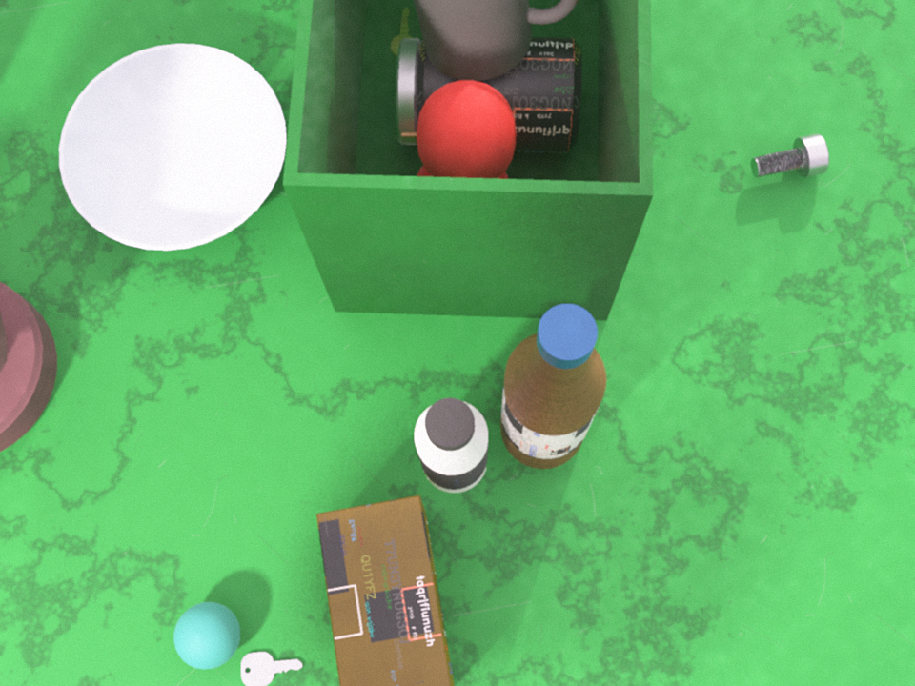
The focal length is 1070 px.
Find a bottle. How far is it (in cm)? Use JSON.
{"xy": [452, 445], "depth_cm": 63.7}
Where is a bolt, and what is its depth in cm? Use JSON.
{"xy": [800, 158], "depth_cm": 79.8}
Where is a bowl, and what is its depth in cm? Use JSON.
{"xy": [172, 147], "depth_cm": 83.0}
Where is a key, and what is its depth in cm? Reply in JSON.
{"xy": [264, 668], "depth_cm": 71.9}
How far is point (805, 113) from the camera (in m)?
0.832
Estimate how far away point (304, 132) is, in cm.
60.2
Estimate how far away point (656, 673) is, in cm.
71.7
